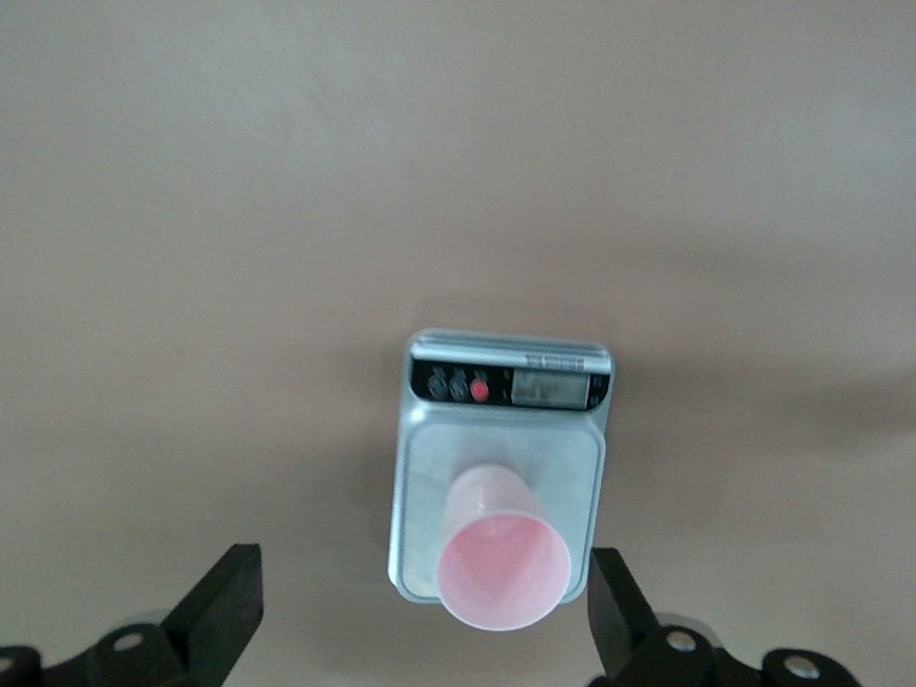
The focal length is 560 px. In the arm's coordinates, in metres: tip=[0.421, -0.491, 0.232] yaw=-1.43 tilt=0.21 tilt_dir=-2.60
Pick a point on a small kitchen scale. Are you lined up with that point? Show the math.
Small kitchen scale: pixel (520, 404)
Where the gripper would land: (418, 350)
Gap right in the picture ≈ 0.070 m
Gap up in the picture ≈ -0.043 m
Picture right, in the arm's axes = (cos(yaw), sin(yaw)) = (cos(-1.43), sin(-1.43)) = (0.140, -0.990)
Picture up, in the arm's axes = (-sin(yaw), cos(yaw)) = (0.990, 0.140)
Move = gap right × picture right + gap up × picture up = 0.070 × (0.140, -0.990) + (-0.043) × (0.990, 0.140) = (-0.033, -0.075) m
Target = tip + move = (0.421, -0.491) + (-0.033, -0.075) = (0.388, -0.566) m
Length of the move = √((-0.033)² + (-0.075)²) = 0.082 m
Lined up (within 0.02 m)? 0.082 ≥ 0.02, so no
